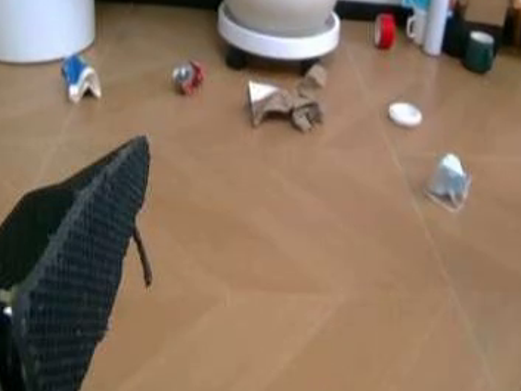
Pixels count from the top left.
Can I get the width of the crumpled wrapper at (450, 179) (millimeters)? Roughly 82 mm.
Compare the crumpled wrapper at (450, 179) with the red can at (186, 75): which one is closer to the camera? The crumpled wrapper.
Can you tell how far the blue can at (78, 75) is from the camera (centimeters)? Roughly 123.6 cm.
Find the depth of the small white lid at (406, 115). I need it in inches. Roughly 52.5 in.
